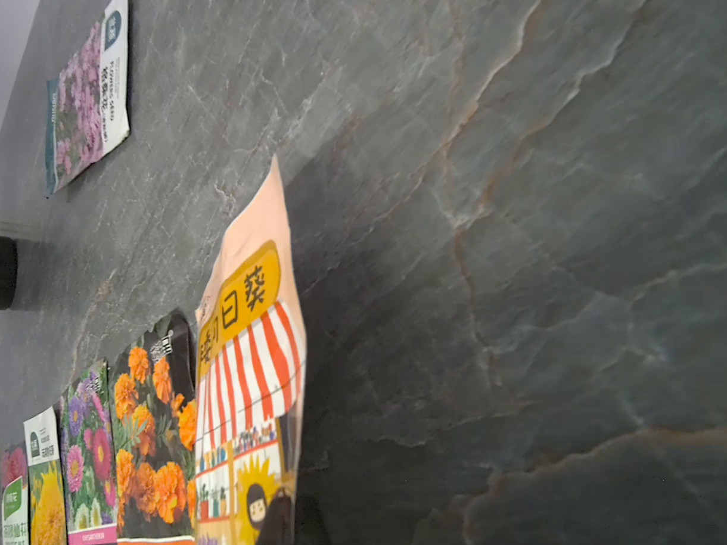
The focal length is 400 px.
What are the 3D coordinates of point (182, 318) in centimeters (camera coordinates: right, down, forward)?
(-9.8, 2.3, 20.1)

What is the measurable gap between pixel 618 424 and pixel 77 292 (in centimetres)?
35.7

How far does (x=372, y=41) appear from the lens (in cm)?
14.9

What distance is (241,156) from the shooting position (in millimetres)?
186

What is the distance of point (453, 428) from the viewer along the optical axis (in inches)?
4.70

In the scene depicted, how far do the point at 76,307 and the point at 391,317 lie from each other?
0.976 ft

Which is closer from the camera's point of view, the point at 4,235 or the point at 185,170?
the point at 185,170

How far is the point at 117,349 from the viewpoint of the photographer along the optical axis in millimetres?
247

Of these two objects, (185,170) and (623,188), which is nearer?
(623,188)

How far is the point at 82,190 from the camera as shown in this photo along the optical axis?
12.11 inches

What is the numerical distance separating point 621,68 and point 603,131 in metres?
0.013

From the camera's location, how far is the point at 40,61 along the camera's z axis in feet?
1.362

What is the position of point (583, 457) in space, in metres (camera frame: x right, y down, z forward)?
(0.050, 0.041, 0.103)

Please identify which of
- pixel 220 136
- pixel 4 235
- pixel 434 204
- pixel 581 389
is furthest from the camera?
pixel 4 235

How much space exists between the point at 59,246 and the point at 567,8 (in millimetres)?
400

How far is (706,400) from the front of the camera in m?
0.094

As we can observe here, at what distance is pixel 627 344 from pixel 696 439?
2.0 centimetres

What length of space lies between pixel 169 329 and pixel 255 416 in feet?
0.390

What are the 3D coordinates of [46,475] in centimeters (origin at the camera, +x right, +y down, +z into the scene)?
(-29.3, 17.6, 31.4)

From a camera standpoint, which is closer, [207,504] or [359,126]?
[207,504]

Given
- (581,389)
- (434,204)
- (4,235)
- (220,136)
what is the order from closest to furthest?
(581,389) < (434,204) < (220,136) < (4,235)

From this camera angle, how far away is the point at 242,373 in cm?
11.7

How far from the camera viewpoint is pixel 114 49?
27.2 centimetres
